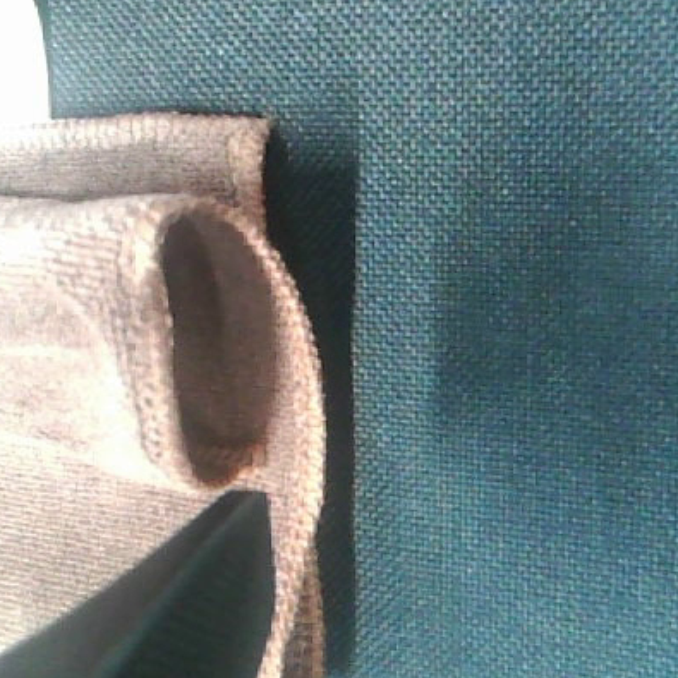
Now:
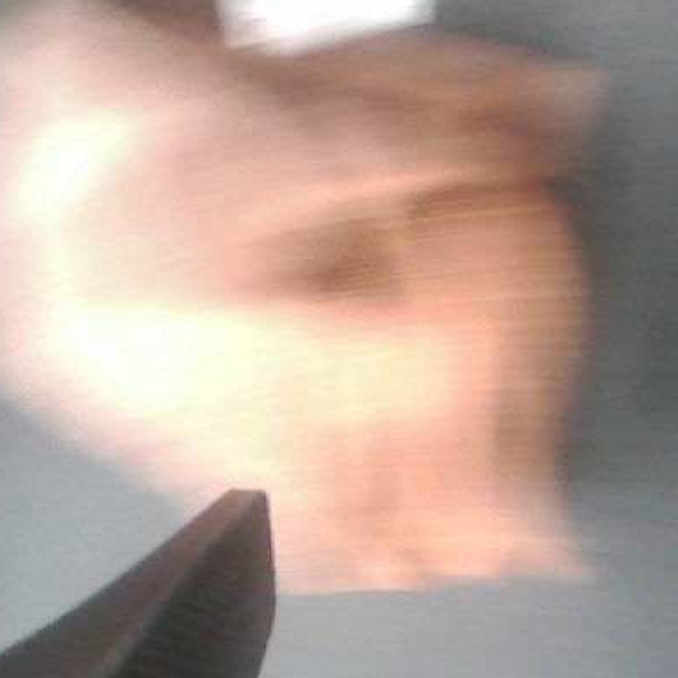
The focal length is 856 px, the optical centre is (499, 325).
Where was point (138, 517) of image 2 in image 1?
out of view
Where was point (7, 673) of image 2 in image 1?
on the gripper
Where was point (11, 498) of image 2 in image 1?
out of view
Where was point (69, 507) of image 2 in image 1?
out of view
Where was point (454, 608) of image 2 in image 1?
out of view
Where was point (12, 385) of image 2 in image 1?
out of view
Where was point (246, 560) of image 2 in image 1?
on the gripper
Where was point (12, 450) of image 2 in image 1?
out of view
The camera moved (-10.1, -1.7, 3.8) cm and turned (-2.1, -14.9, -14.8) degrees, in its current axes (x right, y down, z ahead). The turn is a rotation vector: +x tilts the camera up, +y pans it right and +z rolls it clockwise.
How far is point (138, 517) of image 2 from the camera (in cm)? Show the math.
In image 1: out of view, so can't triangulate
Depth by eye ≈ 30.4 cm
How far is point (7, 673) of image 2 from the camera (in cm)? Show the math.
In image 1: it moves with the camera, so can't triangulate
Depth by eye ≈ 7.4 cm
